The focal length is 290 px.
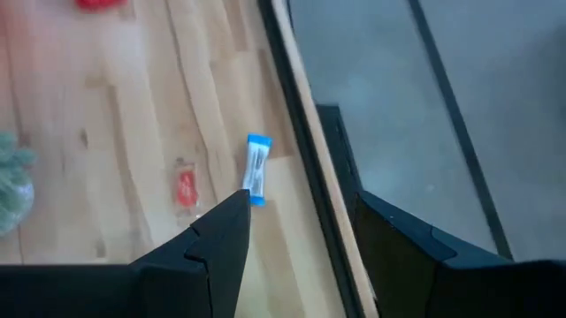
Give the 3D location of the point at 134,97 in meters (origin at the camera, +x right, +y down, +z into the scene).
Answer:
(-0.201, -0.082, 0.393)

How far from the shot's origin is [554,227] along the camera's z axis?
1488 millimetres

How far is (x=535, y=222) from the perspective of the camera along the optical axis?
1.473 m

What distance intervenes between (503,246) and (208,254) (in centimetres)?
180.3

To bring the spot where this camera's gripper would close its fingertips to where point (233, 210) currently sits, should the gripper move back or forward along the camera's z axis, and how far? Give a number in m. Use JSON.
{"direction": "back", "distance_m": 0.025}

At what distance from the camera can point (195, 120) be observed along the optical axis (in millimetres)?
401

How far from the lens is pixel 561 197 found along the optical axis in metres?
1.533

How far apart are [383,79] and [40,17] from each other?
4.572 feet

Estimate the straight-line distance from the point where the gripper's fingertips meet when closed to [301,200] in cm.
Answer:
29.8

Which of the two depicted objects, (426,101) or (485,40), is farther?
(485,40)

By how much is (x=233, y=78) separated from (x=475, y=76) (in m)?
1.679

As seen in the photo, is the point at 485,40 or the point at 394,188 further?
the point at 485,40

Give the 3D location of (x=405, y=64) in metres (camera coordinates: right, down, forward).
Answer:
(0.661, -0.491, 1.518)

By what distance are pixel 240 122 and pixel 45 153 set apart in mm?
250

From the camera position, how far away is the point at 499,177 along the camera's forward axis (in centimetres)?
148.9

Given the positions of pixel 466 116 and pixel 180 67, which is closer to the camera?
pixel 180 67

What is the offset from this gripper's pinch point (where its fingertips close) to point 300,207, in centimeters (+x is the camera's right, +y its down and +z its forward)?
(1.6, 5.1, 29.2)

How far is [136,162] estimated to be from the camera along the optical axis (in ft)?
1.234

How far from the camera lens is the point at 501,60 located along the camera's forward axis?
165.4 cm

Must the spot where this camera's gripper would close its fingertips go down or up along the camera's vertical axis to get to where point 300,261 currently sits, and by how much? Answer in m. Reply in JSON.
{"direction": "down", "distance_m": 0.122}

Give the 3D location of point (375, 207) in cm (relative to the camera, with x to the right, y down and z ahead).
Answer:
(2.9, 1.6, 9.0)

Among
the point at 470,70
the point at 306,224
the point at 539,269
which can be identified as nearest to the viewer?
the point at 539,269

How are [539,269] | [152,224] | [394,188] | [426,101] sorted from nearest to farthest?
[539,269] → [152,224] → [394,188] → [426,101]

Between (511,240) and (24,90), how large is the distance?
1.893m

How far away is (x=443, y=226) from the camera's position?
4.473ft

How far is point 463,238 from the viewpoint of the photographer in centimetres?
137.5

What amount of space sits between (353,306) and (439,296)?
0.362 metres
